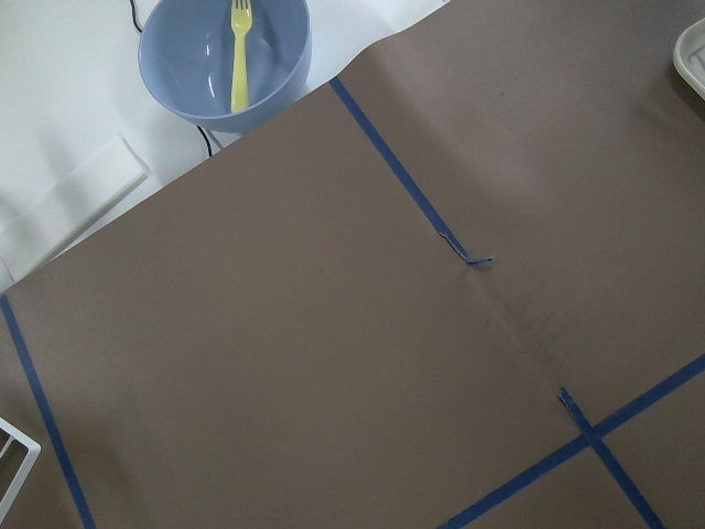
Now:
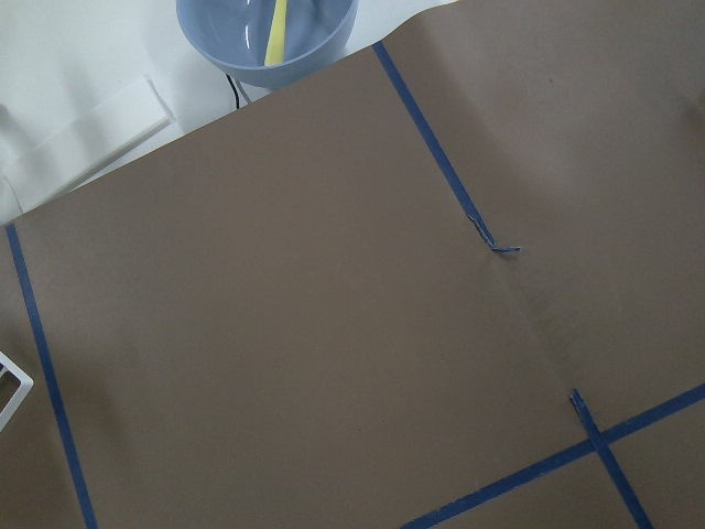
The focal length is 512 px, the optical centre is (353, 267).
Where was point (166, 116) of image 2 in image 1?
[143, 170]
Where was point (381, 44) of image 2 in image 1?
[338, 79]
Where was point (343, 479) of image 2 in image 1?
[350, 505]
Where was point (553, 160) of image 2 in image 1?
[514, 169]
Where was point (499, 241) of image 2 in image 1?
[472, 254]
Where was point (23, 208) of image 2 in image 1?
[15, 278]
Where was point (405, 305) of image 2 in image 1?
[390, 327]
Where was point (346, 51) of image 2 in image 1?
[306, 89]
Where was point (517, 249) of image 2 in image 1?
[489, 259]
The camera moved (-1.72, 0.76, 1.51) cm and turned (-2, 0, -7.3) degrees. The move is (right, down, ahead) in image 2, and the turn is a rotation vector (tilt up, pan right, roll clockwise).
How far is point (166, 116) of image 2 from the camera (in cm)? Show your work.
Same point in image 1: (143, 170)
Lens distortion: small
With the camera's turn undone = (143, 170) rotated by (2, 0, 7.3) degrees = (157, 125)
Parallax in x = 157 - 166 = -9 px, too small to triangulate
Depth by eye ≈ 59.9 cm
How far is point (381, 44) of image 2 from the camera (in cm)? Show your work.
Same point in image 1: (338, 79)
Lens distortion: small
With the camera's turn undone = (338, 79) rotated by (2, 0, 7.3) degrees = (363, 58)
Parallax in x = 363 - 381 = -18 px
Pixels from centre = 363 - 353 = 10 px
Depth = (focal length * move right - pixels from centre * move ahead) / parallax = (512 * (-1.72) - 10 * 1.51) / (-18) = (-880.64 - 15.1) / (-18) = -895.74 / (-18) = 49.8 cm
